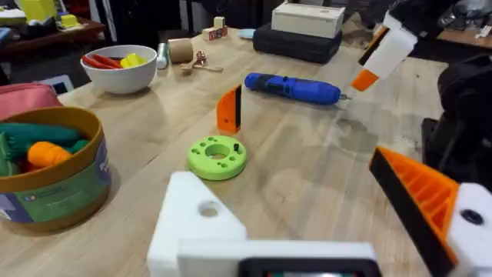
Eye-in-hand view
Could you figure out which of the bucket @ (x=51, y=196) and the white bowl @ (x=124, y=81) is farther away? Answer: the white bowl
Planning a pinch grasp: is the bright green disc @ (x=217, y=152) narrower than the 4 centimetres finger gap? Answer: no
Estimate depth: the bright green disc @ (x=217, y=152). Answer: 44.4 centimetres
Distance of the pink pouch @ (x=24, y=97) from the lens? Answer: 44.4 centimetres
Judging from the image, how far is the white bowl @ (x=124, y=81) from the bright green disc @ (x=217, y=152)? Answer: 26.7 centimetres
